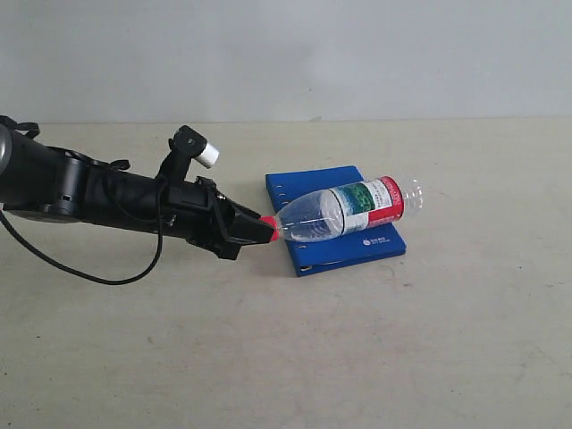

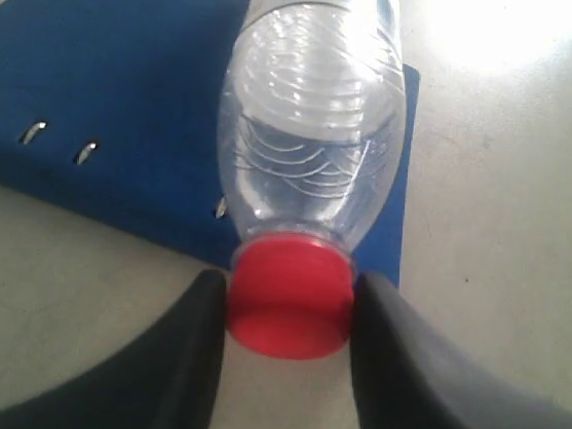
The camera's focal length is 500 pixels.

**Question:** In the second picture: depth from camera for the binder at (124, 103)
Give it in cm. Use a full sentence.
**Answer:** The scene depth at the binder at (124, 103) is 19.1 centimeters.

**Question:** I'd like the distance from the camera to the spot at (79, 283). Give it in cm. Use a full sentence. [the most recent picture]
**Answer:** Measured from the camera, the spot at (79, 283) is 17.5 centimeters away.

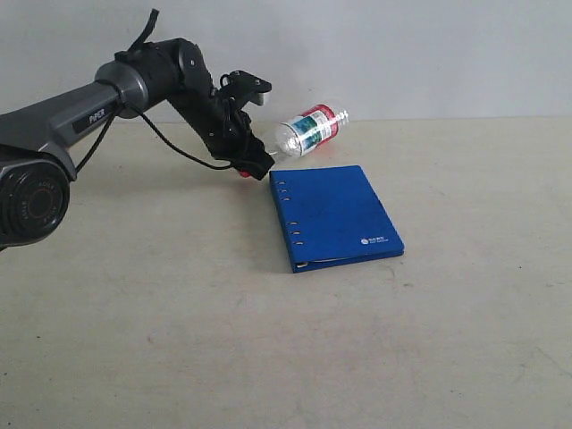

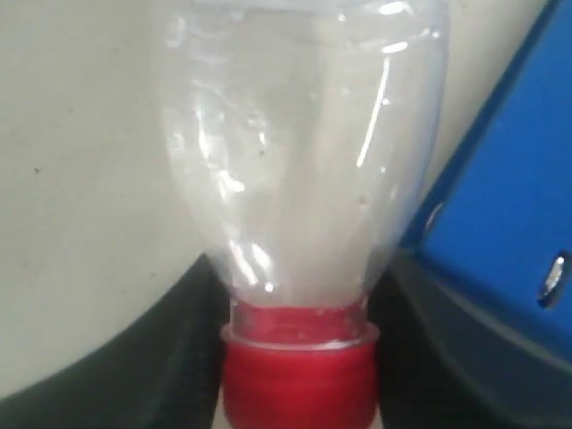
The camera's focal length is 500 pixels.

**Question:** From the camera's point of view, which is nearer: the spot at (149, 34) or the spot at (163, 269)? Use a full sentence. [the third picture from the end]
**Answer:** Weighing the spot at (149, 34) against the spot at (163, 269) for camera distance, the nearer is the spot at (163, 269).

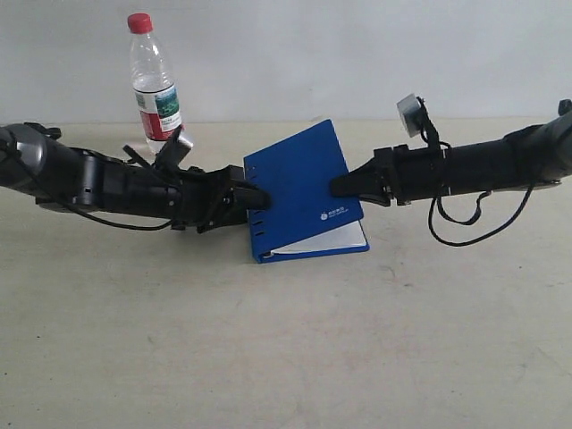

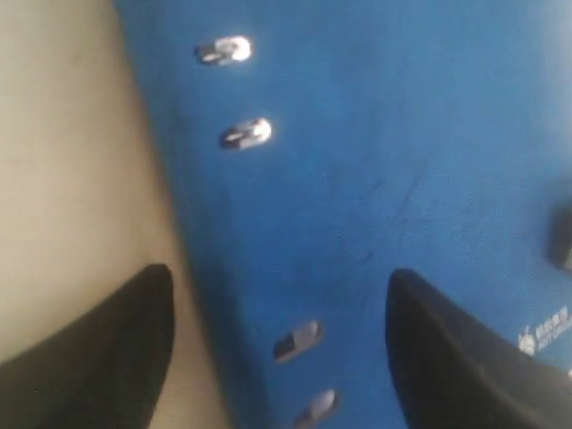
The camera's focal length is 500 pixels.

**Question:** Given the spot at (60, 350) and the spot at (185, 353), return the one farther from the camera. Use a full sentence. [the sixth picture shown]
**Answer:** Of the spot at (60, 350) and the spot at (185, 353), the camera is farther from the spot at (185, 353).

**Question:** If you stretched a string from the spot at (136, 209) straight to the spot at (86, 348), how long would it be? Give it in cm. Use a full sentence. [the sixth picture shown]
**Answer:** The spot at (136, 209) and the spot at (86, 348) are 4.7 centimeters apart.

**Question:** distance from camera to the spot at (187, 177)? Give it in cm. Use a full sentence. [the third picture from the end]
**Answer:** The camera is separated from the spot at (187, 177) by 14.5 centimeters.

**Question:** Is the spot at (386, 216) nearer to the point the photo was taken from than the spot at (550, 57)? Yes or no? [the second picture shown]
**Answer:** yes

